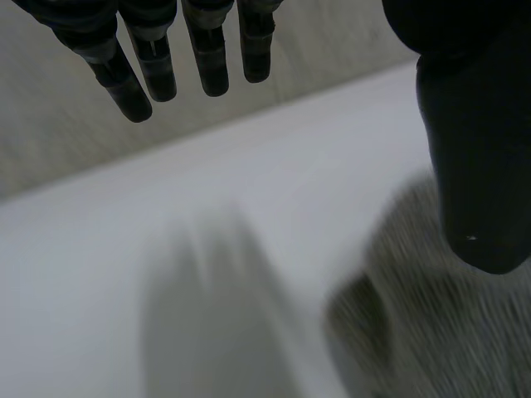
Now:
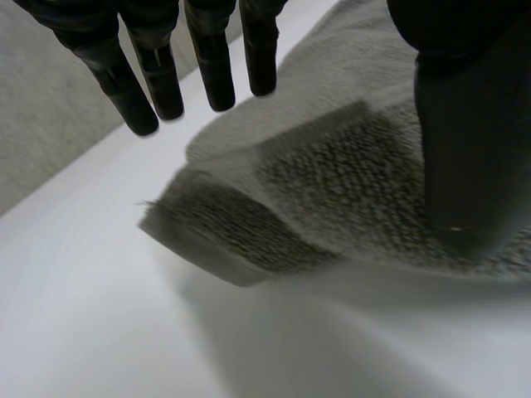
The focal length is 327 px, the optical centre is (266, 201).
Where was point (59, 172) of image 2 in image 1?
[105, 155]
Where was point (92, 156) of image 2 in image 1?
[142, 151]
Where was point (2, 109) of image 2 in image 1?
[76, 78]
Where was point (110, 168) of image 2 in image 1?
[153, 174]
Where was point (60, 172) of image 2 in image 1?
[106, 154]
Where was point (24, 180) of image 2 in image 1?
[70, 151]
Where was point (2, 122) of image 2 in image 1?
[71, 90]
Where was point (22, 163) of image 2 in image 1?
[75, 135]
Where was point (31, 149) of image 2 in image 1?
[88, 124]
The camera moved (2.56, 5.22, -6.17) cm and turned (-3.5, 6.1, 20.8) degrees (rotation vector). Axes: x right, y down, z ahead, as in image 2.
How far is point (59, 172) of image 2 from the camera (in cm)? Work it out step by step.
Same point in image 1: (105, 155)
Lens distortion: small
With the camera's turn undone = (105, 155) rotated by (3.5, -6.1, -20.8) degrees = (49, 202)
Disparity in y = 202 − 172 = 30 px
Pixels from centre = 202 − 201 = 1 px
Depth = (focal length × move down − pixels from centre × move ahead) / disparity = (327 × 5.22 − 1 × (-6.17)) / 30 = (1706.94 − (-6.17)) / 30 = 1713.11 / 30 = 57.1 cm
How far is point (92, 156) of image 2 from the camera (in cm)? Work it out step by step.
Same point in image 1: (142, 151)
Lens distortion: small
With the camera's turn undone = (142, 151) rotated by (3.5, -6.1, -20.8) degrees = (86, 185)
Disparity in y = 185 − 156 = 29 px
Pixels from centre = 185 − 201 = -16 px
Depth = (focal length × move down − pixels from centre × move ahead) / disparity = (327 × 5.22 − (-16) × (-6.17)) / 29 = (1706.94 − 98.72) / 29 = 1608.22 / 29 = 55.5 cm
